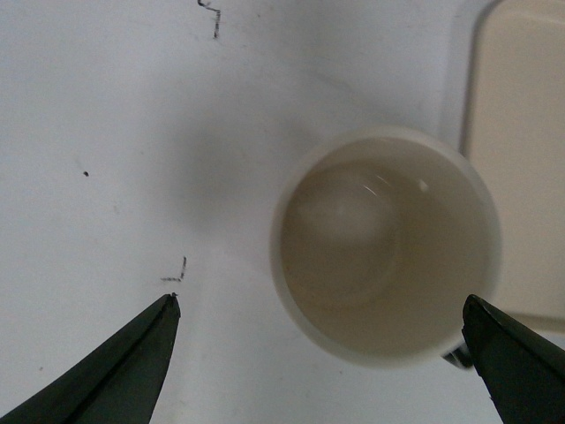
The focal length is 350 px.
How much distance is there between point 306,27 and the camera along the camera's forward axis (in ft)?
0.730

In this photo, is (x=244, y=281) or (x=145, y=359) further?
(x=244, y=281)

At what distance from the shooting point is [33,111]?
20.1 cm

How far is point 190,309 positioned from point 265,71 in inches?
5.93

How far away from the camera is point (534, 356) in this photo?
0.075m

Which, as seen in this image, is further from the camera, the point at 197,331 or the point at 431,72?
the point at 431,72

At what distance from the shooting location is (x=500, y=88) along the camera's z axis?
23.5 centimetres

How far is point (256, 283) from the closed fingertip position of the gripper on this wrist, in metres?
0.113

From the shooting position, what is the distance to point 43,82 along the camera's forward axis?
7.97 inches

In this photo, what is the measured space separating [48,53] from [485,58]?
274 mm

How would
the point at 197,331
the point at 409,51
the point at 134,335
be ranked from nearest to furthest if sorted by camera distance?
the point at 134,335
the point at 197,331
the point at 409,51

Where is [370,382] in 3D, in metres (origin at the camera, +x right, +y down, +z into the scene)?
(0.054, 0.101, 0.215)

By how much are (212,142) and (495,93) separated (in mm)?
190

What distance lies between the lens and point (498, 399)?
0.284 feet

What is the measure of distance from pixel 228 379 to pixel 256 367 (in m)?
0.018

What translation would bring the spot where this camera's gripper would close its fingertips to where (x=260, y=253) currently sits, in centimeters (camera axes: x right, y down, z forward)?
(-2.2, 0.1, 11.0)

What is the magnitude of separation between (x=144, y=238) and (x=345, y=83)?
0.156 metres

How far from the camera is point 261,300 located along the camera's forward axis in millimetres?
210

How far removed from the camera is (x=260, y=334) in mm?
209

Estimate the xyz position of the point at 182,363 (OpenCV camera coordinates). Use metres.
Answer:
(-0.058, 0.085, 0.203)

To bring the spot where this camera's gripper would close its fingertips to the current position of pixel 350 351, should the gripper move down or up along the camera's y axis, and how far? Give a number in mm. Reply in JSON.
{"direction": "down", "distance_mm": 28}

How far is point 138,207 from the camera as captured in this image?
0.205 meters

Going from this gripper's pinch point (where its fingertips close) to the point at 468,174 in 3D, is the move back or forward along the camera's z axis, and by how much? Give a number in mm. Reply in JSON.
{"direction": "forward", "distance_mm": 39}

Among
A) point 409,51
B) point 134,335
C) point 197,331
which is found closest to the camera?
point 134,335

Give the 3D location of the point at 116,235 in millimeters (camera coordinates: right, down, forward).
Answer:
(-96, 11, 203)

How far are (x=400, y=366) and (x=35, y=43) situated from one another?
25.4 centimetres

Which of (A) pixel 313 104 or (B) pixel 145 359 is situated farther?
(A) pixel 313 104
